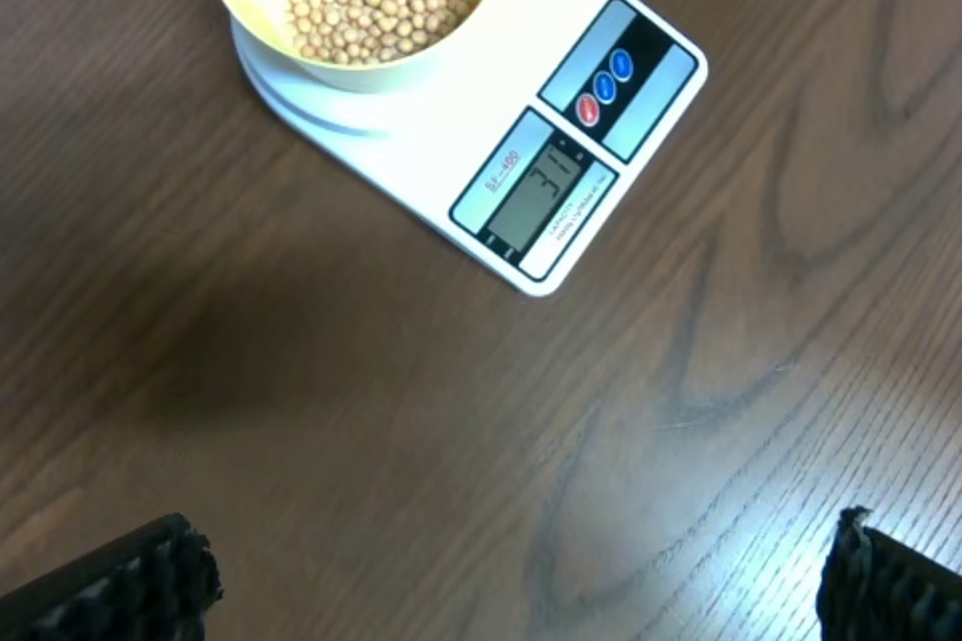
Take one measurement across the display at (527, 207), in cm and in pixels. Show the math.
True span ~ 5.1 cm
Opposite edges: (504, 239), (566, 155)
Apparent span = sqrt((566 - 504)**2 + (239 - 155)**2) = 104 px
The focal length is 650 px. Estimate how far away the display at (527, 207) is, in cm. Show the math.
Distance = focal length * true span / apparent span = 650 * 5.1 / 104 = 31.9 cm
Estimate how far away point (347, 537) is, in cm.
30.6
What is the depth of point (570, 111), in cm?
31.5
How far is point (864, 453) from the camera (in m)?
0.320
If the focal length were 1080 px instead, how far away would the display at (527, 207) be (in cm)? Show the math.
Distance = focal length * true span / apparent span = 1080 * 5.1 / 104 = 53.0 cm
